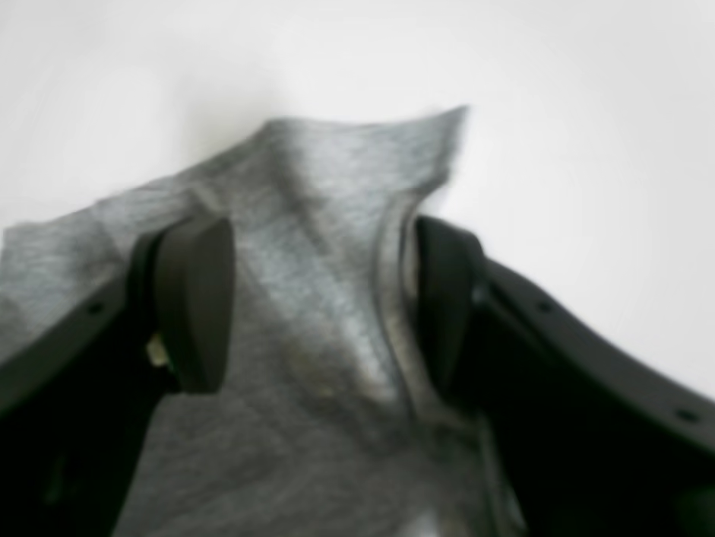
depth from camera for the spot at <66, 182>
In centimeters, please. Just the number. 12.9
Please compute the straight-line distance between the spot at <681, 243> and the spot at <492, 60>. In centimeters, please. Just the number. 6.7
Give the depth of the spot at <681, 243> relative to the camera. In centimeters, please. Just the number. 10.5
So how far is the spot at <66, 182> from the spot at <580, 57>? In centimeters, please. Just the number. 15.9
